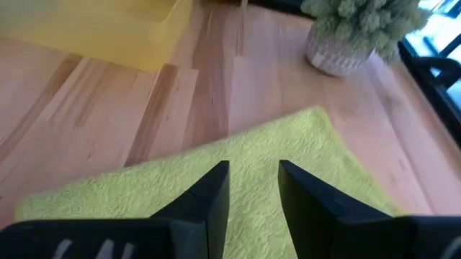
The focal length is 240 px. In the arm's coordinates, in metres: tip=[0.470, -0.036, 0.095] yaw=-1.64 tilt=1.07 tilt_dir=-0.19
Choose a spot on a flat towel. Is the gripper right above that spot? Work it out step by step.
Flat towel: at (253, 183)
Where the gripper would land: (218, 233)
Offset right in the image ≈ 0.032 m
Offset up in the image ≈ 0.046 m
Image right, in the arm's axes = (cos(yaw), sin(yaw)) = (cos(-1.64), sin(-1.64)) = (-0.069, -0.998)
Image up, in the arm's axes = (-sin(yaw), cos(yaw)) = (0.998, -0.069)
Move = offset right * image right + offset up * image up = 0.032 * (-0.069, -0.998) + 0.046 * (0.998, -0.069) = (0.044, -0.035) m
Goal = tip + move = (0.470, -0.036) + (0.044, -0.035) = (0.514, -0.071) m
Distance to move = sqrt(0.044^2 + (-0.035)^2) = 0.056 m
Lined up (within 0.02 m)? 0.056 >= 0.02, so no
